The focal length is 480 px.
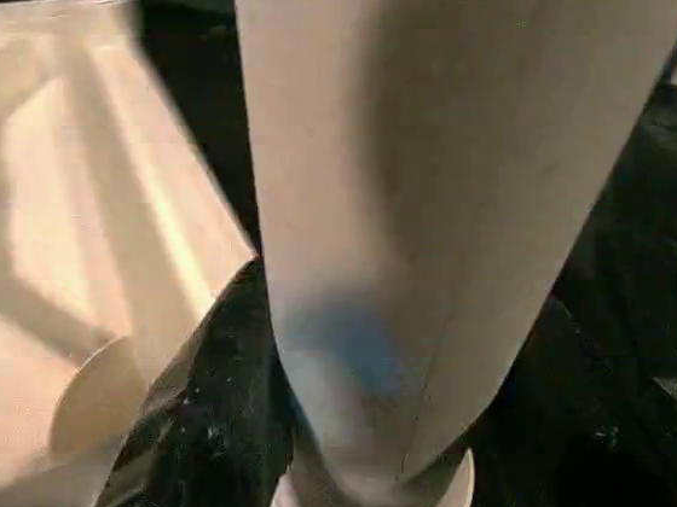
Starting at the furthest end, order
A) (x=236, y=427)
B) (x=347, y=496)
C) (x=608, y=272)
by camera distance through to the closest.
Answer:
(x=608, y=272), (x=347, y=496), (x=236, y=427)

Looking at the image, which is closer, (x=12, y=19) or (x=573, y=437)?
(x=573, y=437)

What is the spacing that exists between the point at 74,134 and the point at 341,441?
0.244 meters

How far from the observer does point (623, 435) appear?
0.196ft

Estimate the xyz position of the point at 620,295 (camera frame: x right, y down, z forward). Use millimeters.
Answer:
(121, 18, 205)

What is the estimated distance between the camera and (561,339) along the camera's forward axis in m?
0.074

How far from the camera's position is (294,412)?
84 millimetres

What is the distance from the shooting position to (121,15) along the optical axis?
1.147 ft

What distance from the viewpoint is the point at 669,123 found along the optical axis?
0.309m

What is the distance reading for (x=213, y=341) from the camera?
0.232ft

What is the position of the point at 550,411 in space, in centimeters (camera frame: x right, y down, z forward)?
(3.0, 2.3, 6.9)

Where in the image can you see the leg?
(440,192)

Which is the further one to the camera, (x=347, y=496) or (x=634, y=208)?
(x=634, y=208)

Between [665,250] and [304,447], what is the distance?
0.215m

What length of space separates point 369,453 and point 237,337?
0.031m

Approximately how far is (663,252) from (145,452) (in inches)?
9.64

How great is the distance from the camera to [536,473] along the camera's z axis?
7.1cm

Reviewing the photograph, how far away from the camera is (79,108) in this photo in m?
0.273
